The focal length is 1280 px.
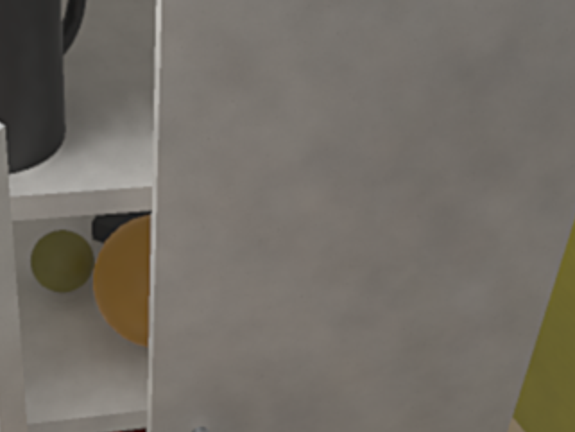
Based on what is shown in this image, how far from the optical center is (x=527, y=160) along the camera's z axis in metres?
0.668

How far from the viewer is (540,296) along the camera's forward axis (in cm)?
74.4

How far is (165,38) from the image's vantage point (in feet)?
1.870

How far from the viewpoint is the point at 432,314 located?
73.4 centimetres
